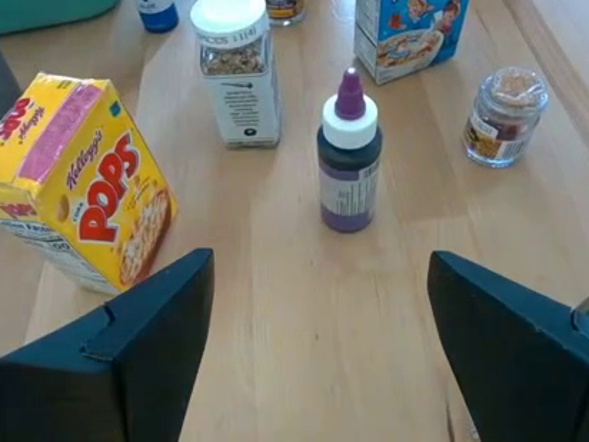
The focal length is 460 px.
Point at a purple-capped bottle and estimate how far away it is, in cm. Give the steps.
Pixel: (350, 132)
Endpoints: (318, 149), (380, 149)
Apparent size = 380 - 318 = 62 px
Actual size ≈ 3.3 cm
Distance from the camera = focal length · actual size / apparent size = 460 · 3.3 / 62 = 24.5 cm
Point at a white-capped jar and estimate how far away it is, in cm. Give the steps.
Pixel: (230, 20)
Endpoints: (203, 75), (273, 61)
Apparent size = √((273 - 203)² + (75 - 61)²) = 71 px
Actual size ≈ 4.5 cm
Distance from the camera = focal length · actual size / apparent size = 460 · 4.5 / 71 = 29.2 cm
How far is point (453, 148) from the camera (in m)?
0.333
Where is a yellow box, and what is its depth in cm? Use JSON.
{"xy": [62, 178], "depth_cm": 20.8}
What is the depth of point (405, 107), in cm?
36.0
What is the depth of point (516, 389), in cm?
7.3
